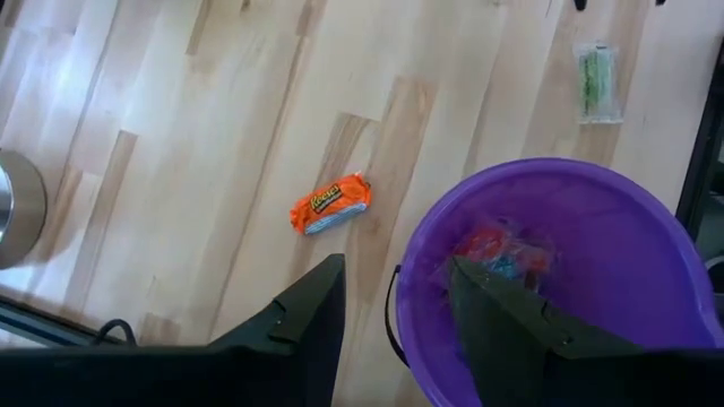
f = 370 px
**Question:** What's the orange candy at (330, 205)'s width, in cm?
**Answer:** 3.7 cm

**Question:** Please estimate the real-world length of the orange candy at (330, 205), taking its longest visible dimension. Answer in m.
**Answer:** 0.081 m

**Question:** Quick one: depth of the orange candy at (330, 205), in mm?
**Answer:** 338 mm

